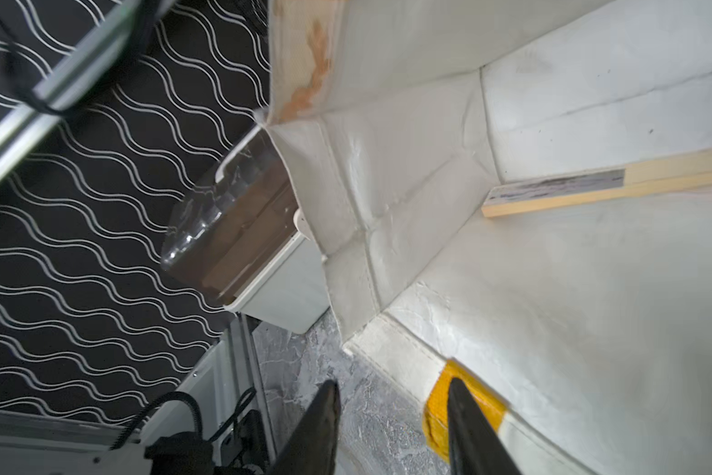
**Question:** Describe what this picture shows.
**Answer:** A tilted close-up shows the inside of an open white fabric bag or bin holding a pale, flat-sided stick, with dark gripper fingertips at the bottom edge, a container with a clear brownish lid on a grey marbled surface, and a black backdrop with white wavy lines.

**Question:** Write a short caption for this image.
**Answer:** A gripper beside an open white fabric container with a pale stick inside.

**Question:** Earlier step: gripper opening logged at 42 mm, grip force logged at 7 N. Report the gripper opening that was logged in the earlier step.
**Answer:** 42 mm

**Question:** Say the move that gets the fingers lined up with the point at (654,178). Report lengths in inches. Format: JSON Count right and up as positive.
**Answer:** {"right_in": 7, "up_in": 1}

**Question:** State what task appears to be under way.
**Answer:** The gripper seems to be handling the white fabric container, near the yellow patch on its edge.

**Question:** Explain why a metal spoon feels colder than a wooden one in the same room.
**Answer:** Metal conducts heat away from your hand faster than wood does.

